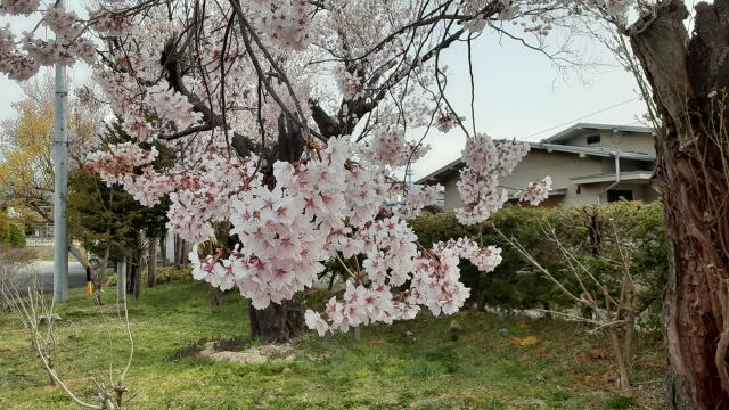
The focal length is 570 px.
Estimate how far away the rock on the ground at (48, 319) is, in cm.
812.5
